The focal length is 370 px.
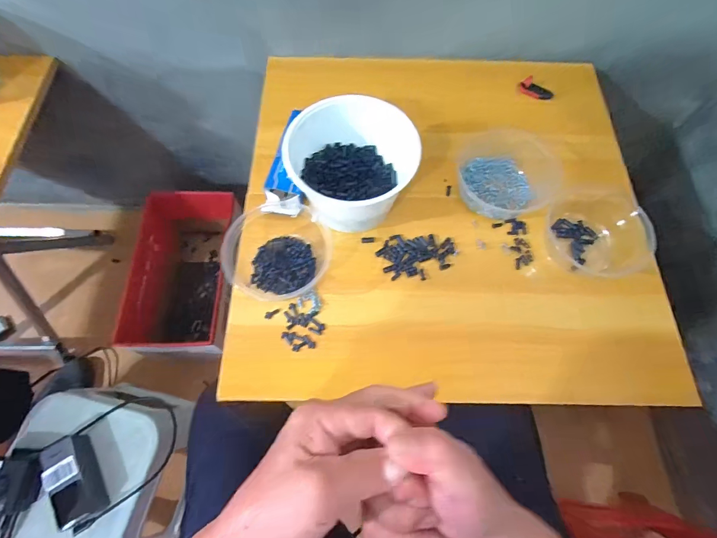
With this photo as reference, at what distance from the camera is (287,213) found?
0.530m

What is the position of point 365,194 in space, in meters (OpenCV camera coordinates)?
(0.011, -0.108, 0.532)

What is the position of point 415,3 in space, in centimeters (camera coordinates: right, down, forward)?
(18.7, -87.7, 121.4)

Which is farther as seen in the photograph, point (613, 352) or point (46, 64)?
point (46, 64)

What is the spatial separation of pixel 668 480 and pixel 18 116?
1.518 metres

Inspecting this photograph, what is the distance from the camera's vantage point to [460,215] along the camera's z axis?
1.783 ft

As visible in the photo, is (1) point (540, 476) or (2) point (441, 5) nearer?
(1) point (540, 476)

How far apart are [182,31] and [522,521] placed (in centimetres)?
128.0

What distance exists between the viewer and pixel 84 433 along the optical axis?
661 millimetres

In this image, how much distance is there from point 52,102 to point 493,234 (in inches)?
40.29

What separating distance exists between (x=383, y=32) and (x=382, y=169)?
1.023m

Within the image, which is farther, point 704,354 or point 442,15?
point 442,15

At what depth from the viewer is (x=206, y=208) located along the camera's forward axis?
1.002 metres

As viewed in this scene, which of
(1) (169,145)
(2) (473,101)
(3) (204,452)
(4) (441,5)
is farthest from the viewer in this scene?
(4) (441,5)

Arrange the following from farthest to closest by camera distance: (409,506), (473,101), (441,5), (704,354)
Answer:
(441,5) → (704,354) → (473,101) → (409,506)

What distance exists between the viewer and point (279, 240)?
0.524 m

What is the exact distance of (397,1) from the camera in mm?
1223

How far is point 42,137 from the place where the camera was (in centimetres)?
87.3

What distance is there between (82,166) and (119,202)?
13.9 cm

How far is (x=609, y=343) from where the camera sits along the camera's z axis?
18.93 inches

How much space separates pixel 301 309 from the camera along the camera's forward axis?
19.46 inches

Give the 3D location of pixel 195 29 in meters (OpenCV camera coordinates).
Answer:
(-0.462, -0.679, 1.042)

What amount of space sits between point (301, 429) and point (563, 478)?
3.394ft
